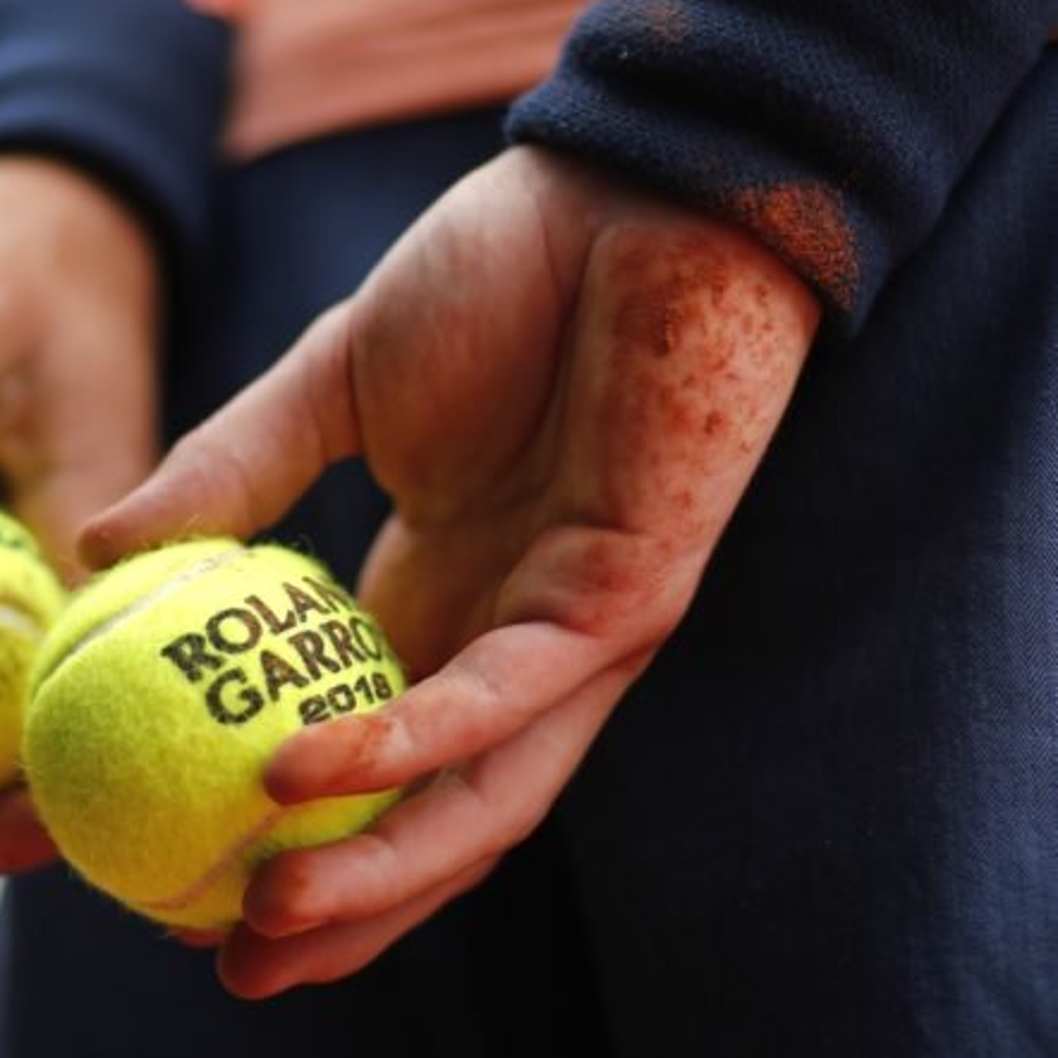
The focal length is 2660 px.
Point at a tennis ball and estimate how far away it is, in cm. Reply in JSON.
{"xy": [197, 721], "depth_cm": 44.7}
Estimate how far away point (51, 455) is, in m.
0.584
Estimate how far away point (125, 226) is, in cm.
60.2
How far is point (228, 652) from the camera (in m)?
0.452
